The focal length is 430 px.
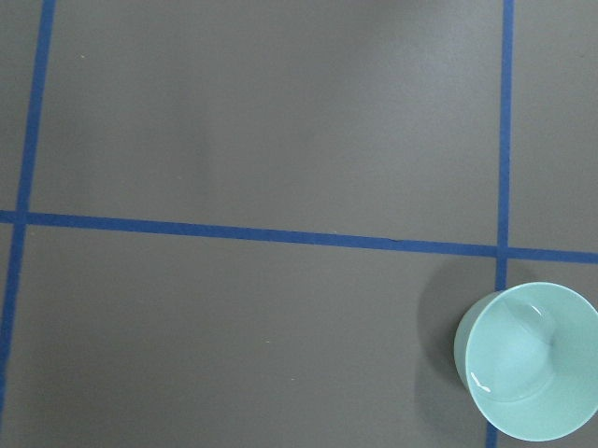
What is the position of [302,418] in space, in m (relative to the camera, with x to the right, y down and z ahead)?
(0.003, 0.158, 0.355)

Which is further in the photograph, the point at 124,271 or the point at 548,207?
the point at 548,207

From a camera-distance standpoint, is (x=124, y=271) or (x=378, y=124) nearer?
(x=124, y=271)

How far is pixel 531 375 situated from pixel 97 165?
403mm

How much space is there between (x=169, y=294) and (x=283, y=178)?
0.133 meters

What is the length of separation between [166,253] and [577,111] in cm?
38.4

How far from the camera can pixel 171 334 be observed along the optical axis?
1.149ft

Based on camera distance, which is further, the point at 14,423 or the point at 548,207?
the point at 548,207

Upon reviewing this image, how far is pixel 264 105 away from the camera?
36.7cm

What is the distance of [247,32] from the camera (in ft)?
1.211

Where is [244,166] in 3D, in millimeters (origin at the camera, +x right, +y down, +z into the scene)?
(-46, -50, 363)

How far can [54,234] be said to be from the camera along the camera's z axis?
347mm

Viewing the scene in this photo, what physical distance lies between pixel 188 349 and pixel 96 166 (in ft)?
0.545

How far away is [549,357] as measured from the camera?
0.370 meters

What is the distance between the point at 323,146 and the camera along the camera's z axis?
37.0 centimetres

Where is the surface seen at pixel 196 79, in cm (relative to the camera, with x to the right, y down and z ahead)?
(-8.6, -12.3, 36.3)

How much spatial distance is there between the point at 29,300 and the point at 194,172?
16.5cm

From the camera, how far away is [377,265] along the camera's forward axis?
0.368 metres

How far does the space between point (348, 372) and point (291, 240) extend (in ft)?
0.393

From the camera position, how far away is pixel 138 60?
1.181ft

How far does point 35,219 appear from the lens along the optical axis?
346mm
